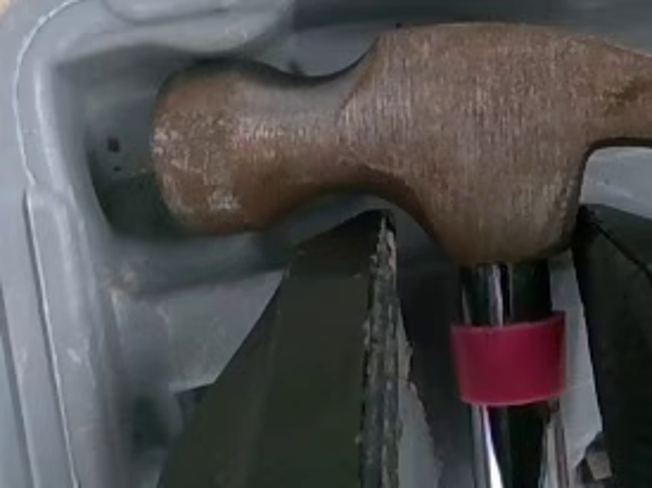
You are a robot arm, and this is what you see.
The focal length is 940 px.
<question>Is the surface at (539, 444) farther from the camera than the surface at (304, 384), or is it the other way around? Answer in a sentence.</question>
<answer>The surface at (539, 444) is deeper.</answer>
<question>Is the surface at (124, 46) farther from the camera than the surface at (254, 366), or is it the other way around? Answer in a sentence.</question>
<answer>The surface at (124, 46) is deeper.</answer>
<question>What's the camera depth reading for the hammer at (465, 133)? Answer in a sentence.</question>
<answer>It's 3.8 inches away.</answer>
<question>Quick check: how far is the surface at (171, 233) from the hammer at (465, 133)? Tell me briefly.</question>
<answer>Best guess: 1.4 inches.</answer>
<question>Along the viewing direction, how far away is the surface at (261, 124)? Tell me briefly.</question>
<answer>3.9 inches from the camera.</answer>
